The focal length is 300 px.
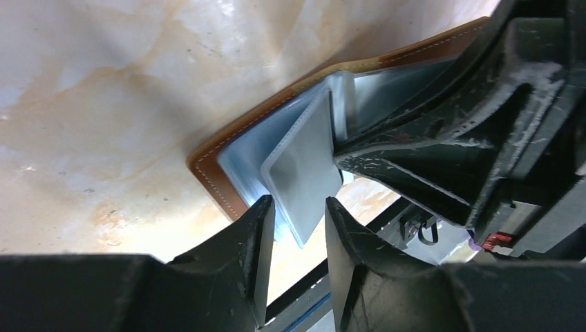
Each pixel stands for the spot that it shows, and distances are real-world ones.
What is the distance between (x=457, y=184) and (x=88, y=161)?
5.93 inches

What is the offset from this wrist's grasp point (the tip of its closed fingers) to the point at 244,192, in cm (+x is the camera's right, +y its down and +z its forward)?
(-2.7, -0.6, 0.5)

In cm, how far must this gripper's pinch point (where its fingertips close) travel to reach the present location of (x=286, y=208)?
1.3

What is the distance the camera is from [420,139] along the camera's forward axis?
12.2 centimetres

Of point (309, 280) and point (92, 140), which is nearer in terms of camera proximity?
point (92, 140)

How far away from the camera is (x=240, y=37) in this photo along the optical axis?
10.9 cm

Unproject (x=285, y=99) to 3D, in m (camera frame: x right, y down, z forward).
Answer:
(-0.006, -0.030, 0.138)

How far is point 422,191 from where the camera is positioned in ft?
0.528

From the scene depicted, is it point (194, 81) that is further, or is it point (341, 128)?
point (341, 128)

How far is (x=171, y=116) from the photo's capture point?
0.112 metres

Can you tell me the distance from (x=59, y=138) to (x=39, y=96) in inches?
0.59

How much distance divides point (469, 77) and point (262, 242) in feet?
0.319

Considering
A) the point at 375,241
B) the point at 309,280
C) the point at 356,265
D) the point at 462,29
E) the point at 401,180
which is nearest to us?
the point at 356,265

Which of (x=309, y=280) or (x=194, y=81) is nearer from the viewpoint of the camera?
(x=194, y=81)

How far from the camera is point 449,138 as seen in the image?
107mm

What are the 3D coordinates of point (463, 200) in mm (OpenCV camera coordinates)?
(74, 15, 132)

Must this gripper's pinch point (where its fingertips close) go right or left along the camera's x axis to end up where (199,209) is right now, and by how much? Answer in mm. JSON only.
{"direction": "left", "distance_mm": 50}

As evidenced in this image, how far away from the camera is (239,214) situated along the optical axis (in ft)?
0.541

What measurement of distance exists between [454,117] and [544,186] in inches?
1.53

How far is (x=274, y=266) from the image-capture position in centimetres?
24.4

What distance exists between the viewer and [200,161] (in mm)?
131

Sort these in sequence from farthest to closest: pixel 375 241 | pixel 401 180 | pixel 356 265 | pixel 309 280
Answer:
pixel 309 280 → pixel 401 180 → pixel 375 241 → pixel 356 265

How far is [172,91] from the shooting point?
0.107 meters

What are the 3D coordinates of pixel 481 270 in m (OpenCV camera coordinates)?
(0.020, 0.011, 0.032)

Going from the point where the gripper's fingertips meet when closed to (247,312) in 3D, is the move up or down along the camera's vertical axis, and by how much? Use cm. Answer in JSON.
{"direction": "down", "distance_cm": 1.9}

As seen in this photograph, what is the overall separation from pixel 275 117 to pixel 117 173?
69 millimetres

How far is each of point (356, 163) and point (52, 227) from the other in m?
0.142
